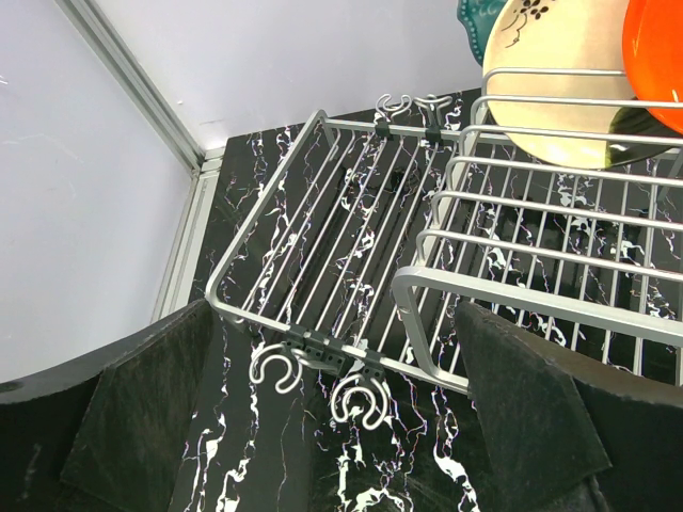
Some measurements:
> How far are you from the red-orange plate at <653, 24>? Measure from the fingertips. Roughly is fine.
26 cm, roughly.
